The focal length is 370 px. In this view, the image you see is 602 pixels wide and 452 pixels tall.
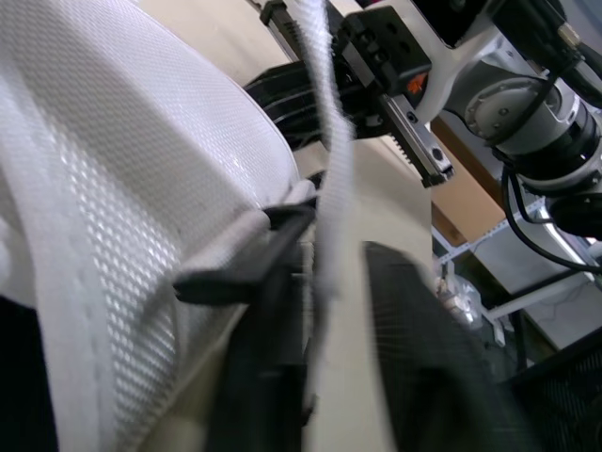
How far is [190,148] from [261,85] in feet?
0.230

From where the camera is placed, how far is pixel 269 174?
11.8cm

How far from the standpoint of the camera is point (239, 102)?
5.01 inches

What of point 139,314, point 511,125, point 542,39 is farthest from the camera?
point 511,125

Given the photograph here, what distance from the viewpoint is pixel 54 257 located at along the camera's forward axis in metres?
0.056

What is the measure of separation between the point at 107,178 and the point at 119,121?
0.013 m

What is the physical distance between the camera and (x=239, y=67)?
0.231m

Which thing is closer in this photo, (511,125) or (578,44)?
(578,44)

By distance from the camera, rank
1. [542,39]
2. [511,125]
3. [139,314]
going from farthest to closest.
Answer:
1. [511,125]
2. [542,39]
3. [139,314]

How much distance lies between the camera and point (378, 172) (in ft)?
0.934

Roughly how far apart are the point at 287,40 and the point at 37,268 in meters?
0.166

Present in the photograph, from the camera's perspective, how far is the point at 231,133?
11.0cm

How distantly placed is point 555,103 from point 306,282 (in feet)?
0.761

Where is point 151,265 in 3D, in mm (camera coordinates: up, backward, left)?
(-7, -68, 28)

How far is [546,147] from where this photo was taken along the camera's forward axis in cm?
24.7

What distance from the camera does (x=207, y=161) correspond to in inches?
3.56

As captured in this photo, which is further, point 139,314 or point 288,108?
point 288,108

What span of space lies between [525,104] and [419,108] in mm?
89

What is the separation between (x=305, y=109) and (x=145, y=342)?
11.7cm

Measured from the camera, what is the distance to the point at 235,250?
0.266ft

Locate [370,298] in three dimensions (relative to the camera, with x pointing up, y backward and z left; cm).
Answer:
(-1.6, -8.4, -1.5)

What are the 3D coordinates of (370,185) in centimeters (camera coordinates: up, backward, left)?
(2.9, -26.1, -4.8)

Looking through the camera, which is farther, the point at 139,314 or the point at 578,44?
the point at 578,44
